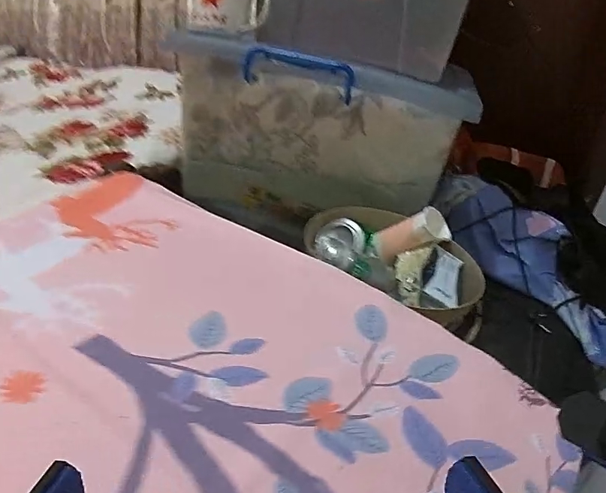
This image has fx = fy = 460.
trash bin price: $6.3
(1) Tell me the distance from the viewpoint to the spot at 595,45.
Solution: Close to 112.3 cm.
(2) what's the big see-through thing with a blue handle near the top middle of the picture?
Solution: a plastic storage box
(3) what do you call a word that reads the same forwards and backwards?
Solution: a palindrome
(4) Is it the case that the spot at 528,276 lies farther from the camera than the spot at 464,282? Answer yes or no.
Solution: yes
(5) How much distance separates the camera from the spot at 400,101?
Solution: About 58.8 cm from the camera.
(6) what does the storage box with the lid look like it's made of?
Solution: it looks like it's made of clear plastic.
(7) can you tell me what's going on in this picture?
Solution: it shows a pink surface with a leafy branch print in front of a small bin of trash, stacked storage boxes and a floral fabric.
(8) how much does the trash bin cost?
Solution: the trash bin costs $6.3.
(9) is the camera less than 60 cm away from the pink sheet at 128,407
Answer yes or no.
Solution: yes
